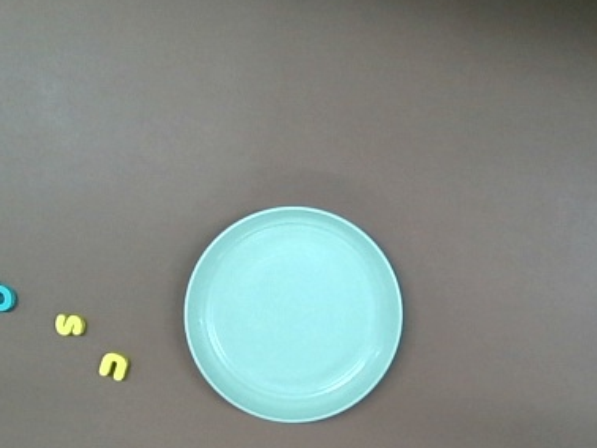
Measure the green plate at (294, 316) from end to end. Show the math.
Actual span ≈ 20.0 cm
Edges: (183, 314), (403, 314)
Span in the image = 403 − 183 = 220 px
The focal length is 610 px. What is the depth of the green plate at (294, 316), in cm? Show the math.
Distance = focal length × actual span ÷ span in the image = 610 × 20.0 ÷ 220 = 55.5 cm
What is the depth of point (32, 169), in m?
0.560
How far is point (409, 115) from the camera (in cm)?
56.4
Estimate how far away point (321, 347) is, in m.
0.581
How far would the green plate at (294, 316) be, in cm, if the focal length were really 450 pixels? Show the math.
Distance = focal length × actual span ÷ span in the image = 450 × 20.0 ÷ 220 = 40.9 cm
